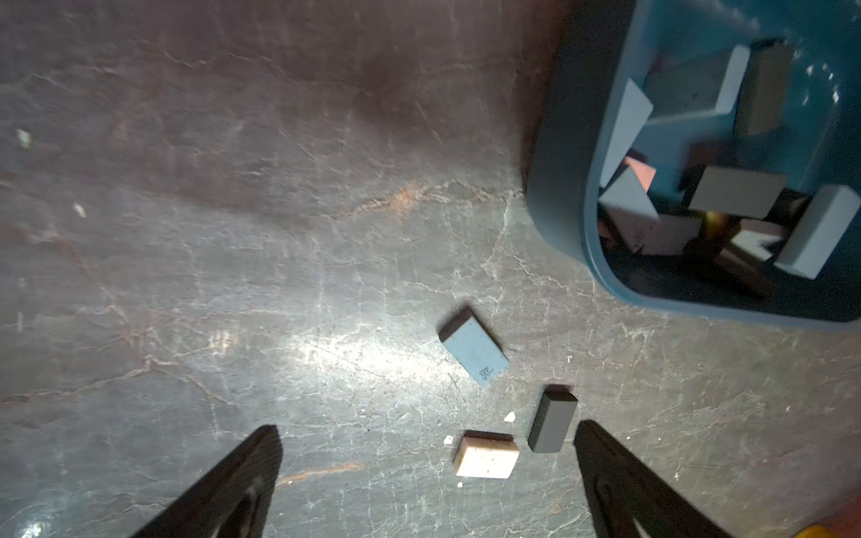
What's the remaining forward stroke to the cream speckled eraser @ column 486, row 455 (inches)? 2.9 inches
Compute the distance along the gripper's forward axis from the finger tips to the black block eraser @ column 553, row 421. Use inches. 3.5 inches
The cream speckled eraser @ column 486, row 455: lateral and vertical shift needed to align the TCP (inches)? Right 1.7 inches; down 4.8 inches
gripper pushed 1.9 inches where it points... still short of the blue-grey flat rectangular rubber eraser @ column 475, row 347? Write 1 for yes and 0 for no. 1
Sideways, where's the blue-grey flat rectangular rubber eraser @ column 475, row 347 compared to the fingertips (inches)? Right 1.2 inches
is the gripper right of the black block eraser @ column 553, row 421
Write 1 for yes and 0 for no. 0
